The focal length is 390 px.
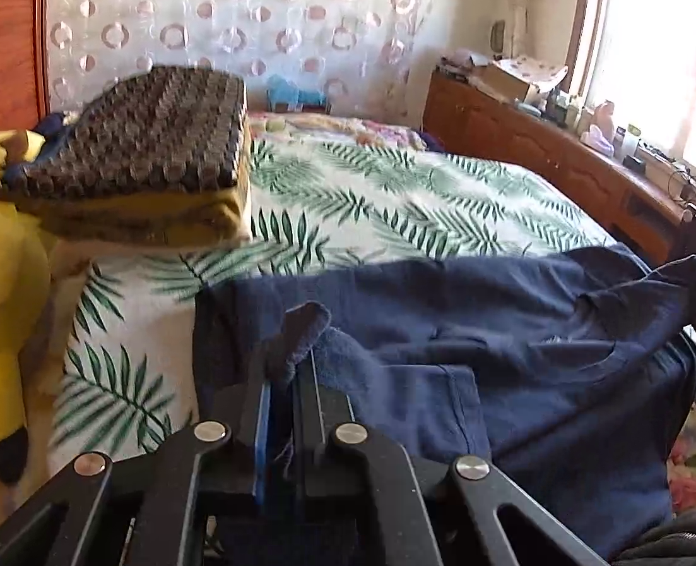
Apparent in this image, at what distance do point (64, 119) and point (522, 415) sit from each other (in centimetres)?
139.2

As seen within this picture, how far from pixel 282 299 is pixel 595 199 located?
1546 millimetres

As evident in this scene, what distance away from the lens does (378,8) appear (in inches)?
69.92

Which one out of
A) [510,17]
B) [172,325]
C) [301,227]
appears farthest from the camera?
[510,17]

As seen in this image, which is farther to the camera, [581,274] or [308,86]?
[308,86]

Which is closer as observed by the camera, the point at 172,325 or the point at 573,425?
the point at 573,425

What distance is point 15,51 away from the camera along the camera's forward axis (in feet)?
2.000

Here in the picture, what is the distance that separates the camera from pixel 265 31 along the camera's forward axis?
5.618ft

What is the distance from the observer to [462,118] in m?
1.994

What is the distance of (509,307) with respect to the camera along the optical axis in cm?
28.6

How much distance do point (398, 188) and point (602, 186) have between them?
4.281 feet

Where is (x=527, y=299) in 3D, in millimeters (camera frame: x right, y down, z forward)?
(145, 14, 293)

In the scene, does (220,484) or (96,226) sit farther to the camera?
(96,226)

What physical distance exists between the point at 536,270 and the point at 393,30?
82.31 inches

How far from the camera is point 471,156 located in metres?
1.973

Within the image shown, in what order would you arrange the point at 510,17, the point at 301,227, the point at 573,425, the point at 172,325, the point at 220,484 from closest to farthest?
the point at 220,484
the point at 573,425
the point at 172,325
the point at 301,227
the point at 510,17

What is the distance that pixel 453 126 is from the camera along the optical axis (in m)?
2.075

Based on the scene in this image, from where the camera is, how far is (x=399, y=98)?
2.166 meters

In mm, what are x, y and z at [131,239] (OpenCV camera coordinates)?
(-159, -31, 257)

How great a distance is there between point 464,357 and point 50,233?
302 millimetres

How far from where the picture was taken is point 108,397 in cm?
17.3

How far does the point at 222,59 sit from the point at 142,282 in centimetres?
194.1

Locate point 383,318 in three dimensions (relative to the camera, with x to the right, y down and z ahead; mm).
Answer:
(22, 22, 239)
